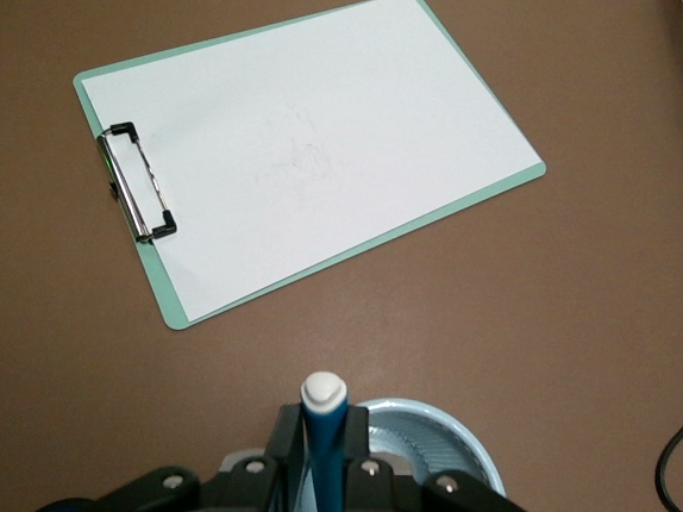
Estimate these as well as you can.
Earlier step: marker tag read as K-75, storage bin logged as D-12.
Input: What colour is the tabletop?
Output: The tabletop is brown.
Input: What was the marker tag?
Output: It was K-75.
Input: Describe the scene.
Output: A green clipboard holding a white sheet of paper with faint marks lies on a brown surface. In front of it, a black gripper holds a blue marker-like object with a white end, above a light blue round container. Part of a black loop, perhaps a cable, shows at the right edge.
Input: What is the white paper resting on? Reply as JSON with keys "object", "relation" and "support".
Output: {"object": "white paper", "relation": "on", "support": "clipboard"}
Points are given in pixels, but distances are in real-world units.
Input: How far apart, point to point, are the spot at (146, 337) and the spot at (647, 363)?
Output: 336mm
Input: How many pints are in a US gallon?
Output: There are 8 US pints in a US gallon.
